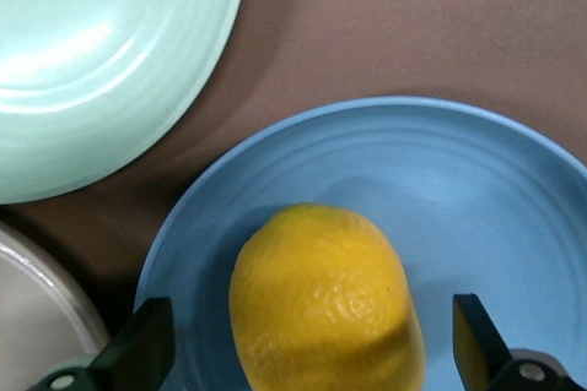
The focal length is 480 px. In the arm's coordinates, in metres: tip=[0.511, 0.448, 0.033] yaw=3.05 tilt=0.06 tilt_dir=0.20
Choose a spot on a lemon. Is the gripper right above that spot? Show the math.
Lemon: pixel (324, 314)
Where the gripper would land: (314, 302)
Error right in the image ≈ 0.007 m
Error up in the image ≈ 0.013 m, ignoring height (the point only appears below the landing spot because of the viewpoint)
Image right, in the arm's axes = (cos(yaw), sin(yaw)) = (cos(3.05), sin(3.05)) = (-0.996, 0.091)
Image up, in the arm's axes = (-sin(yaw), cos(yaw)) = (-0.091, -0.996)
Move = error right × image right + error up × image up = 0.007 × (-0.996, 0.091) + 0.013 × (-0.091, -0.996) = (-0.008, -0.012) m
Target = tip + move = (0.511, 0.448) + (-0.008, -0.012) = (0.503, 0.436) m
Length of the move = √((-0.008)² + (-0.012)²) = 0.014 m
Lined up (within 0.02 m)? 0.014 < 0.02, so yes
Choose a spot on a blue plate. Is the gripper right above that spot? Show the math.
Blue plate: pixel (527, 200)
Where the gripper would land: (314, 302)
Error right in the image ≈ 0.078 m
Error up in the image ≈ 0.030 m
Image right, in the arm's axes = (cos(yaw), sin(yaw)) = (cos(3.05), sin(3.05)) = (-0.996, 0.091)
Image up, in the arm's axes = (-sin(yaw), cos(yaw)) = (-0.091, -0.996)
Move = error right × image right + error up × image up = 0.078 × (-0.996, 0.091) + 0.030 × (-0.091, -0.996) = (-0.080, -0.023) m
Target = tip + move = (0.511, 0.448) + (-0.080, -0.023) = (0.431, 0.425) m
Length of the move = √((-0.080)² + (-0.023)²) = 0.083 m
Lined up (within 0.02 m)? 0.083 ≥ 0.02, so no
